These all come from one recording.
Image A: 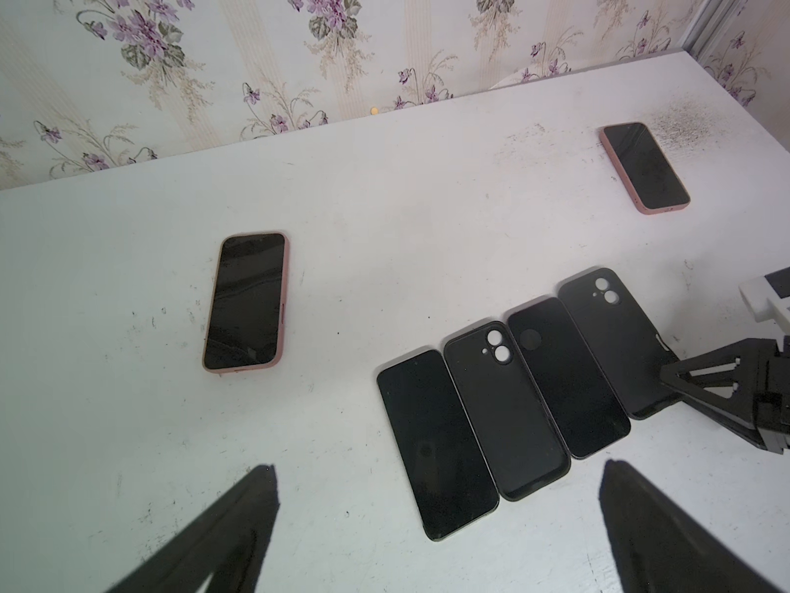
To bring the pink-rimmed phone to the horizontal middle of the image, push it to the right.
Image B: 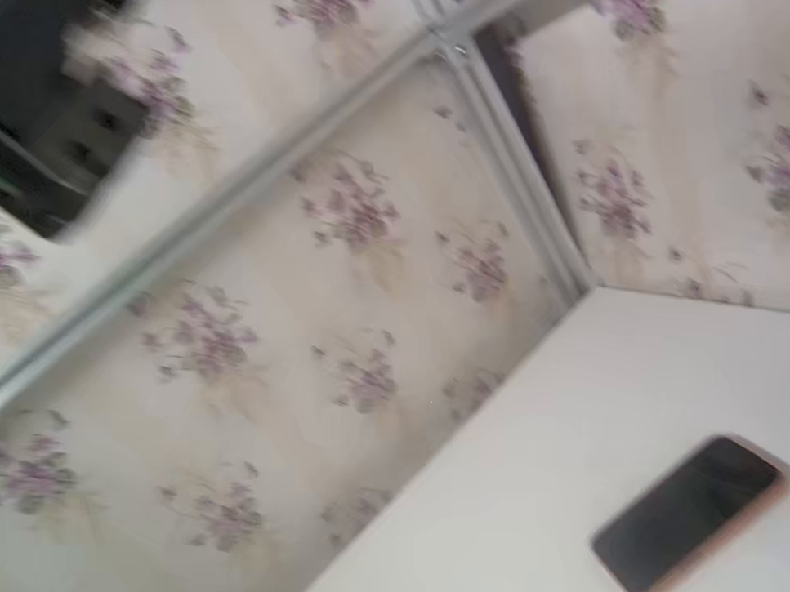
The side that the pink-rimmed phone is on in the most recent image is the right.
